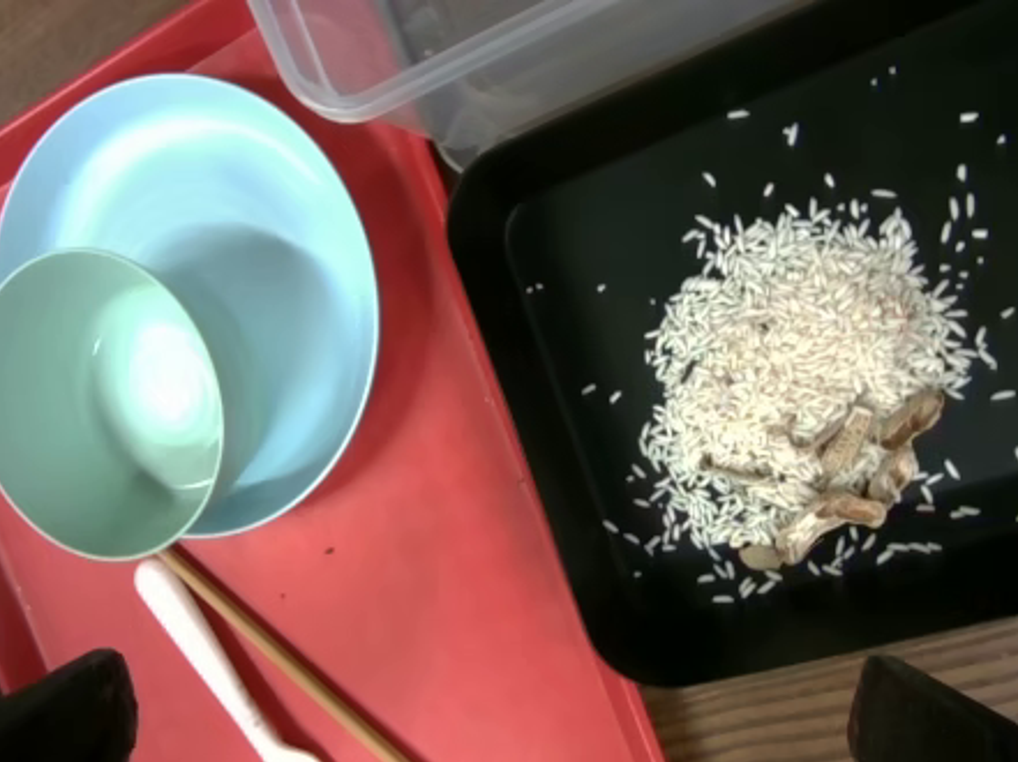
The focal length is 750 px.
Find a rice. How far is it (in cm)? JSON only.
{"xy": [809, 331], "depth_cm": 24.9}
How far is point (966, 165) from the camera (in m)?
0.237
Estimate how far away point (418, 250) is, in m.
0.291
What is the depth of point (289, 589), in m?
0.327
